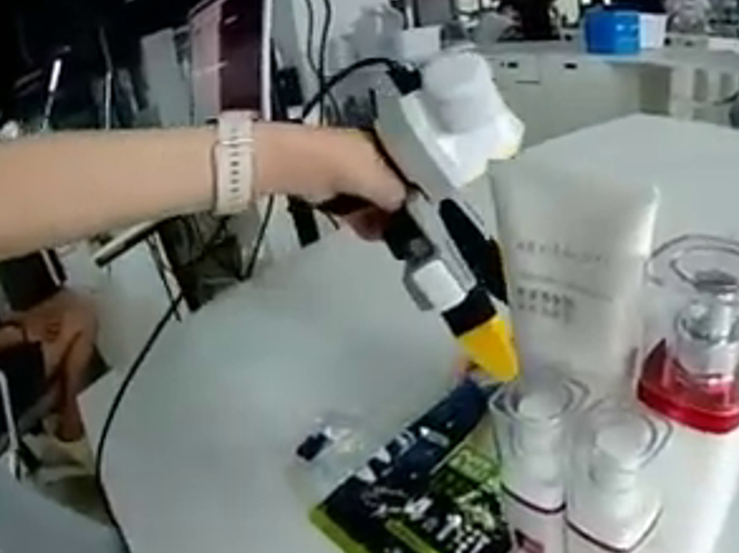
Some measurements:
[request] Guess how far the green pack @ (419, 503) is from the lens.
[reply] Approximately 11 inches.
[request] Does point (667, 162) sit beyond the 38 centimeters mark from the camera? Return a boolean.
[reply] True
